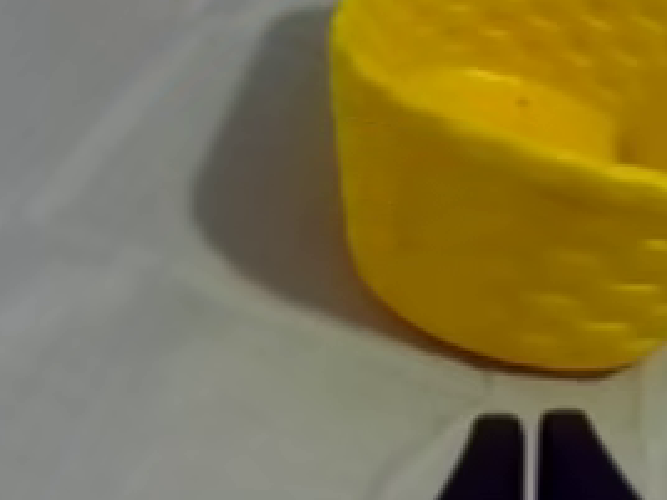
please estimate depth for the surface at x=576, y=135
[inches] I'd say 19.8 in.
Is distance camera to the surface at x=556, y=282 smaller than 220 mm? No
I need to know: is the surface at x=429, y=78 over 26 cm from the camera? Yes
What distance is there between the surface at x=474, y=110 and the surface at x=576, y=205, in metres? Just about 0.206 m.
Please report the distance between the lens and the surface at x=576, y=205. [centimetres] 31.0 cm, roughly.
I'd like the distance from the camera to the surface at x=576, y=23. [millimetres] Close to 503 mm.
